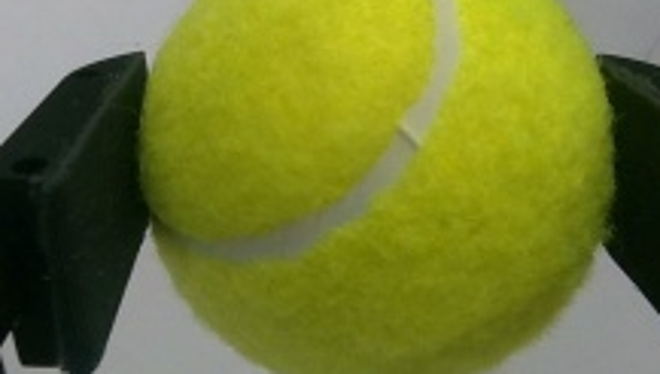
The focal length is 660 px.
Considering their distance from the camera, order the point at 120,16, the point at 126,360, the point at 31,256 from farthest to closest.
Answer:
the point at 120,16, the point at 126,360, the point at 31,256

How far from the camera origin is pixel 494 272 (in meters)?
0.083

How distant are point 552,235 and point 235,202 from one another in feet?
0.134

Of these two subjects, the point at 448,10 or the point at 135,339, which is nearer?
the point at 448,10

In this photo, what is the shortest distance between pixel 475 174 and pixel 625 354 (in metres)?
0.196

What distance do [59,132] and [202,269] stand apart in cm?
2.6

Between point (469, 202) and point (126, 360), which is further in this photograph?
point (126, 360)

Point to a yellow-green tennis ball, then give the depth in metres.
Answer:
(372, 150), 0.079 metres

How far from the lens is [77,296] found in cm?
8.2

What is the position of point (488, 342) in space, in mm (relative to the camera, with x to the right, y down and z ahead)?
(21, 20, 89)

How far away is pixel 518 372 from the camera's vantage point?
0.230 metres

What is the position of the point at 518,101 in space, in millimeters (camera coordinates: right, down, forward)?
(23, -11, 82)

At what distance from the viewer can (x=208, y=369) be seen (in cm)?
21.2

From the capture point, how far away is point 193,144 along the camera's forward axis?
8.9cm

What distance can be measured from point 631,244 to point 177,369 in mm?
153

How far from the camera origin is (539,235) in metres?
0.084

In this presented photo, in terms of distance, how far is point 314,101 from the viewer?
8.0cm

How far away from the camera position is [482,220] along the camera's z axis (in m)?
0.080
